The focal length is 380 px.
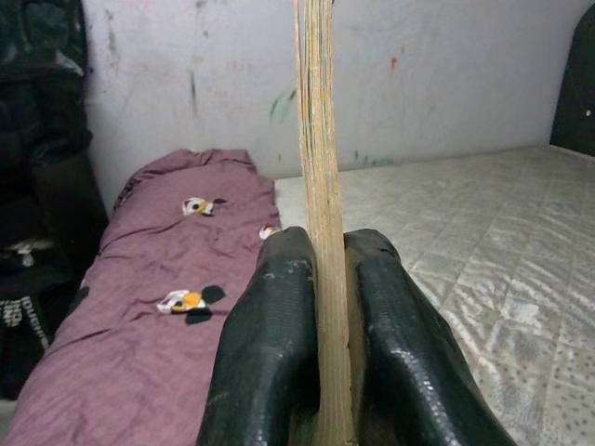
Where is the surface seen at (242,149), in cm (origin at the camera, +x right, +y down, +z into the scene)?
(-20.4, -26.8, 137.0)

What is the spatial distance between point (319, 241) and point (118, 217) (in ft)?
3.72

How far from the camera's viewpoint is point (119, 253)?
94.3 centimetres

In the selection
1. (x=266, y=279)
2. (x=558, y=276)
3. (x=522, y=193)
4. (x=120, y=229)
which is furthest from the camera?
(x=522, y=193)

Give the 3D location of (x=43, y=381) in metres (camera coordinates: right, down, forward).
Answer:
(-0.420, 0.261, 0.624)

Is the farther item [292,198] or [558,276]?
[292,198]

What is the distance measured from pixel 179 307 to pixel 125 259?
0.26 m

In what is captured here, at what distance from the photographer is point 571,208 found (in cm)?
106.6

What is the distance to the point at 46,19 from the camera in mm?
1100

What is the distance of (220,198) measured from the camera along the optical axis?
118.2cm

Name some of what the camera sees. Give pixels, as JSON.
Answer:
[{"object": "white wall", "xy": [446, 74]}]

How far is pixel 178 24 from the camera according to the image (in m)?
1.19

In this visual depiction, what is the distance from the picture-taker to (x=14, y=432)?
54.5cm

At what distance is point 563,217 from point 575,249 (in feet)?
0.60

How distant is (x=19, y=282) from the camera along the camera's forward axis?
40.08 inches

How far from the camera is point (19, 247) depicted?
1.01 m

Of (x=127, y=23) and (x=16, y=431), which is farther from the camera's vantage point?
(x=127, y=23)

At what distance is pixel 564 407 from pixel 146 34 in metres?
1.37
